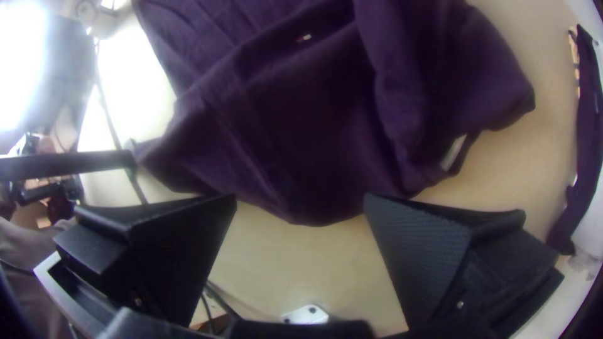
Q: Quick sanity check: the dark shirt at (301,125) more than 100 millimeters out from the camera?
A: Yes
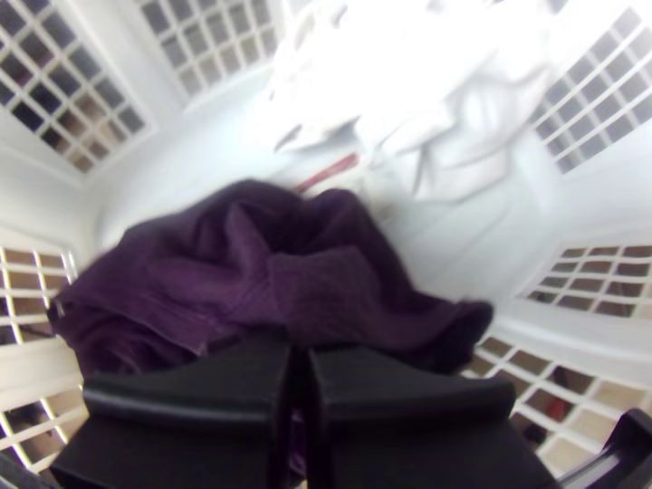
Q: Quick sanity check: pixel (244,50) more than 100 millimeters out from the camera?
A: Yes
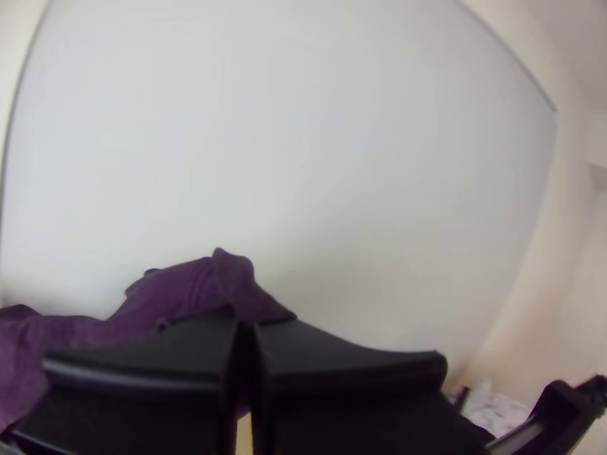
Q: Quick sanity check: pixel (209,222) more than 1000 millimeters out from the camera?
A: No
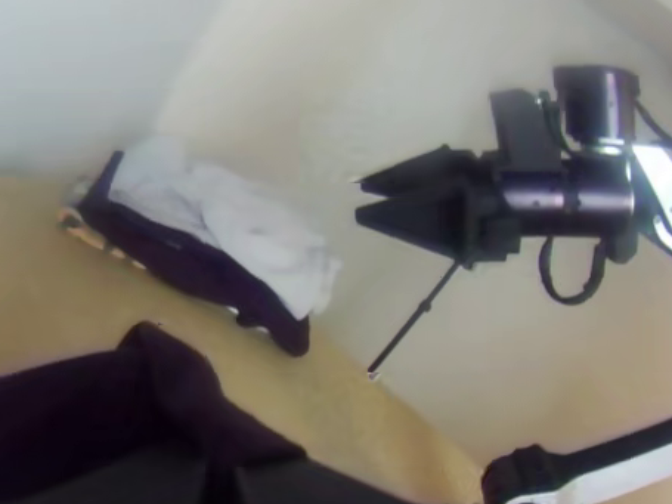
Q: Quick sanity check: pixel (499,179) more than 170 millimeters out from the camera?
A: Yes
